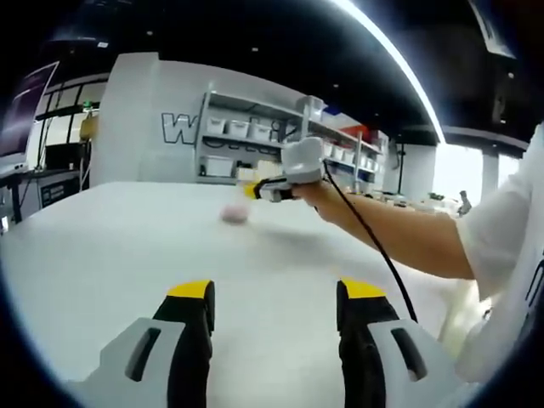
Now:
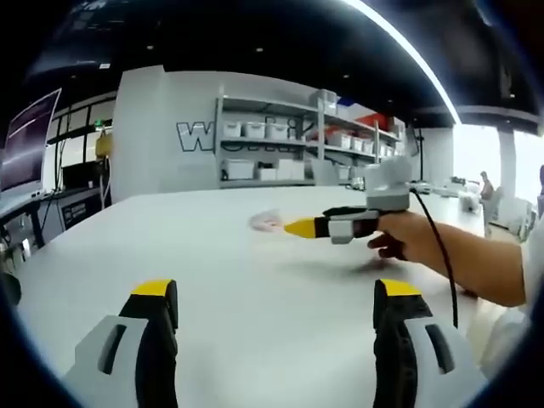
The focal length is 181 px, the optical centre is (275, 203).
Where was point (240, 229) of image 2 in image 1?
[213, 222]
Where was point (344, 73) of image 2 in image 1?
[334, 82]
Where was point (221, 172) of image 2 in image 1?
[200, 167]
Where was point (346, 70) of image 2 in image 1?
[336, 80]
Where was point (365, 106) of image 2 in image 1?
[350, 117]
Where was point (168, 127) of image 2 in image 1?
[153, 116]
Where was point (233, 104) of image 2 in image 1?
[220, 100]
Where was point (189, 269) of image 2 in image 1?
[159, 253]
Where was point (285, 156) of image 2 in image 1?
[264, 158]
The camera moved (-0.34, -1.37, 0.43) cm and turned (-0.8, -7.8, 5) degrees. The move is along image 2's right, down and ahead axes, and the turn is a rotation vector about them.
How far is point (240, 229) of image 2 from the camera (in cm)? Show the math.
In image 1: (213, 222)
Lens distortion: small
Without the rotation = (213, 222) rotated by (0.8, 7.8, -5) degrees = (241, 223)
Shift in y = 223 - 229 = -6 px, too small to triangulate
Depth ≈ 40.2 cm
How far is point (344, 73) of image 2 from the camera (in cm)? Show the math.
In image 1: (334, 82)
Lens distortion: too large to triangulate
Depth ≈ 273.6 cm
